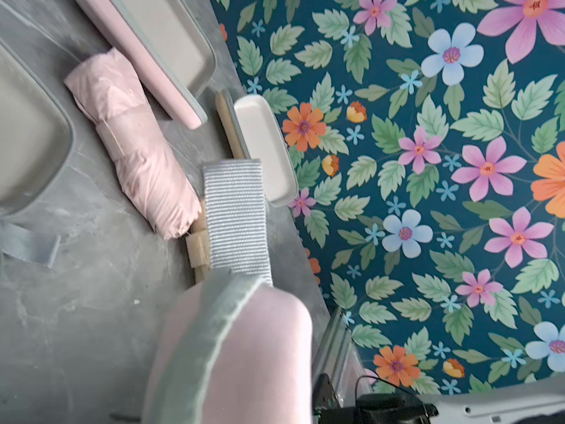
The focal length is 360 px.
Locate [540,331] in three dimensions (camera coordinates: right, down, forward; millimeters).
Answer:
(457, 204, 712)

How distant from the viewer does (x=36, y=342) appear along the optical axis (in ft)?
0.688

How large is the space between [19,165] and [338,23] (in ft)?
2.075

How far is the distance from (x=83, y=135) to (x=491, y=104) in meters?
0.644

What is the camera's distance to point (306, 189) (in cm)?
79.7

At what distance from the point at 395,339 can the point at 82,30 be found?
76.1 cm

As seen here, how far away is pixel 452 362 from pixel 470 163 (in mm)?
374

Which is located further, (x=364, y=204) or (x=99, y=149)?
(x=364, y=204)

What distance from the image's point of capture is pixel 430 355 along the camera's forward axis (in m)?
0.786

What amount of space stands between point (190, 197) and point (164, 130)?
0.123 meters

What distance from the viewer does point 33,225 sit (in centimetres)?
23.3

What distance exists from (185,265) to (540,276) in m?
0.638

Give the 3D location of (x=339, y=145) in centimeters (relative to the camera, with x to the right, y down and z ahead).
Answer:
(10.8, -12.3, 75.8)

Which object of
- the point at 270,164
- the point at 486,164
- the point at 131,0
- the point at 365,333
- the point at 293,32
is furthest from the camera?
the point at 365,333

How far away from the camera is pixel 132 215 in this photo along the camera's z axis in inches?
12.89

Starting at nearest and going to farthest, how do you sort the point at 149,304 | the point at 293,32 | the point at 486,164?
the point at 149,304, the point at 486,164, the point at 293,32

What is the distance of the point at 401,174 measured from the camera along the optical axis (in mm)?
733

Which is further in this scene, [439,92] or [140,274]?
[439,92]

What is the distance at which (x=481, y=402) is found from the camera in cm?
44.3

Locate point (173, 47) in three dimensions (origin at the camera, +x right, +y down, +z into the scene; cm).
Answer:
(-13.9, -19.3, 44.9)

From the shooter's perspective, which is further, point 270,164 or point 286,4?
point 286,4

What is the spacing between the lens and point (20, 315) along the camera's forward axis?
0.675ft

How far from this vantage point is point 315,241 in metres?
0.815
